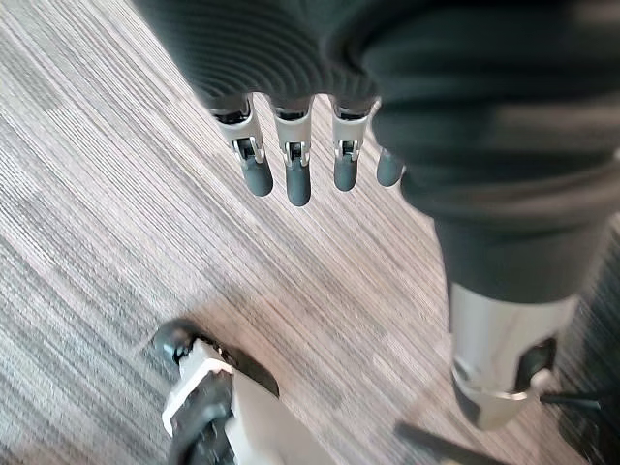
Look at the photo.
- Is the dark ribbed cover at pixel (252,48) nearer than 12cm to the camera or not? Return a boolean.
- true
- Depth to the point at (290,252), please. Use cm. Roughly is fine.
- 48cm
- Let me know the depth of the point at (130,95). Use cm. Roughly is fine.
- 46cm
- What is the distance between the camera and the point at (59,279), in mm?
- 382mm
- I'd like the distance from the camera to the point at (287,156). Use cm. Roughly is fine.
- 14cm
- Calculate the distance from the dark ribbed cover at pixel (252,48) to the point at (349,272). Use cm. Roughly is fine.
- 45cm
